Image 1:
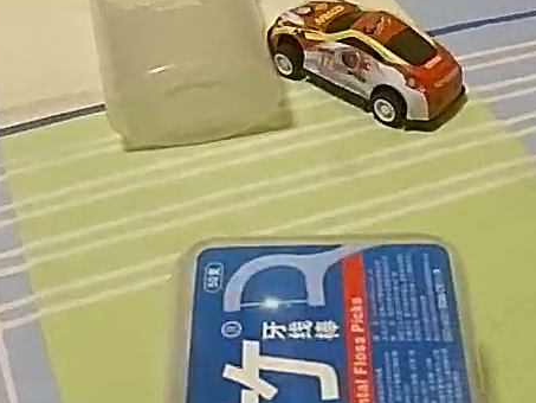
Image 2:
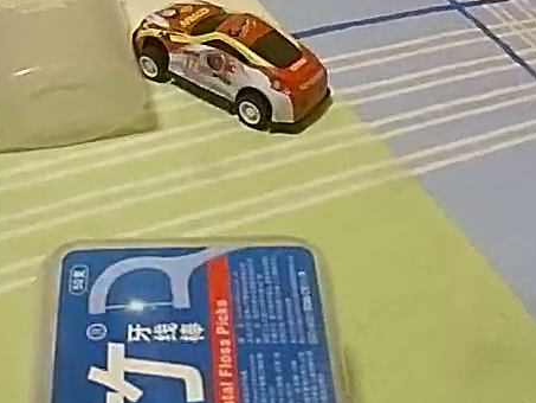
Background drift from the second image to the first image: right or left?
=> Right.
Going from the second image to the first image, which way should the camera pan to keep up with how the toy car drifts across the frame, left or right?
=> Right.
